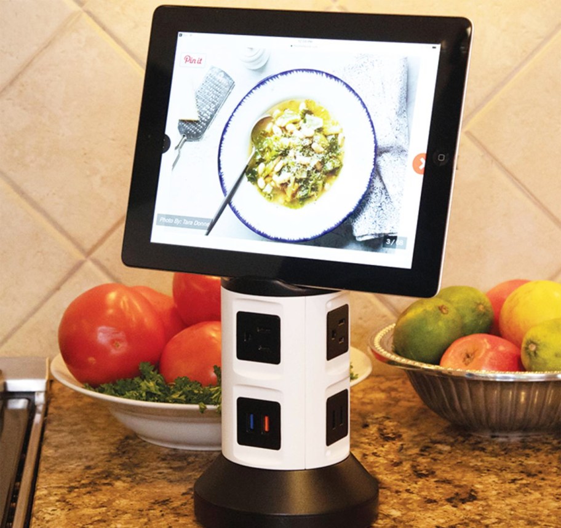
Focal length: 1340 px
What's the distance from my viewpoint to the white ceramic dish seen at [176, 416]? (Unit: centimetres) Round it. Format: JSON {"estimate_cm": 112}
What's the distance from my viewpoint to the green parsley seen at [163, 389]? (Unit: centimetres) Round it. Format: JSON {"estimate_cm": 113}
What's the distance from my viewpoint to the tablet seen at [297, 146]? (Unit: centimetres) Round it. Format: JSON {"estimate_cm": 94}
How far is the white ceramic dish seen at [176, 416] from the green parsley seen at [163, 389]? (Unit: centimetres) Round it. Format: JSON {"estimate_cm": 3}
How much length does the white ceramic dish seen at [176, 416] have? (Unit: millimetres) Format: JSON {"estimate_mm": 262}
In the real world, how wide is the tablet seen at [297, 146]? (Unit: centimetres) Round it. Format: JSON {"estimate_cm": 23}
